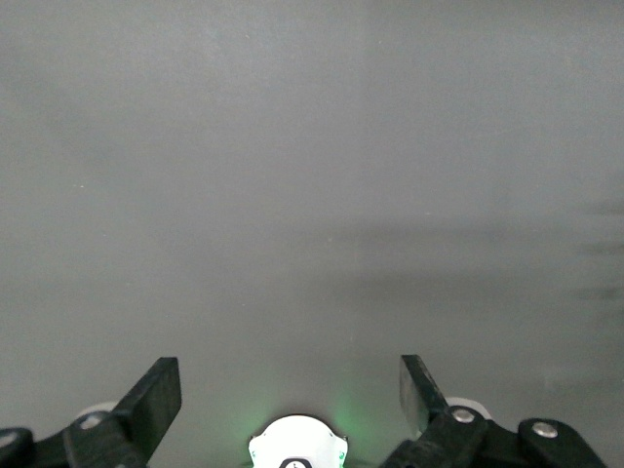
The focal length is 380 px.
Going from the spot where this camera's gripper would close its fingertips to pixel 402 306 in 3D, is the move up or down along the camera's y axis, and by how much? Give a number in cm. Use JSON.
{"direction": "down", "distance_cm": 5.3}

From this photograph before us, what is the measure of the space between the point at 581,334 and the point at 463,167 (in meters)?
0.375

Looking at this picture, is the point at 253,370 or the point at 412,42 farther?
the point at 253,370

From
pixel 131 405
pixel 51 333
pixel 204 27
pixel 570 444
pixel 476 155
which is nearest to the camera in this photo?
pixel 570 444

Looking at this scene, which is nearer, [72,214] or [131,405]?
[131,405]

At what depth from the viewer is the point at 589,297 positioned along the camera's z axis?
63.1 centimetres

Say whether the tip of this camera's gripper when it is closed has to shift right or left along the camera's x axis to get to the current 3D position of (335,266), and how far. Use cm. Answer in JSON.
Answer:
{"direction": "right", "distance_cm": 4.4}

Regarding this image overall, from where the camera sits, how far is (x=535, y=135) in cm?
55.2

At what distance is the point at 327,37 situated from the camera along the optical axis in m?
0.513

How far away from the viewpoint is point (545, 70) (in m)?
0.526

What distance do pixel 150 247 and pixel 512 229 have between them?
1.895 ft

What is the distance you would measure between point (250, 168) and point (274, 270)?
6.63 inches

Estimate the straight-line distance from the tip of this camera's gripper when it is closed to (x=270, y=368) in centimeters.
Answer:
54.1

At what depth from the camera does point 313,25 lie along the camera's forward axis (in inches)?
20.05

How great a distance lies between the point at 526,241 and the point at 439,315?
18.3 centimetres

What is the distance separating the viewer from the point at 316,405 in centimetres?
69.8

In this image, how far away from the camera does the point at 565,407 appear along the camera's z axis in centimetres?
69.6

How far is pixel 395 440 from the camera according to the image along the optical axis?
0.723 m

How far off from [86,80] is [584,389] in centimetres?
96.9

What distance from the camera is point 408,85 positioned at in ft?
1.746

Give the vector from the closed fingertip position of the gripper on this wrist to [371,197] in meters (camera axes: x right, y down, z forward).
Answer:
(0.098, -0.125, 0.416)

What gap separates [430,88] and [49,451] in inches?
22.09

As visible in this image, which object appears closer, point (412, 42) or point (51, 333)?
point (412, 42)

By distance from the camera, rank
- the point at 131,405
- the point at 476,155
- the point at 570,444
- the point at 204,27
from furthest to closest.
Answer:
1. the point at 476,155
2. the point at 204,27
3. the point at 131,405
4. the point at 570,444

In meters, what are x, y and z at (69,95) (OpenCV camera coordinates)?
(-0.352, -0.205, 0.537)

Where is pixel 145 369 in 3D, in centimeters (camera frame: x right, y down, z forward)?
(-30.4, 23.5, 67.5)

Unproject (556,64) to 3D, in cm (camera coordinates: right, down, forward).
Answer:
(33.7, -24.2, 52.3)
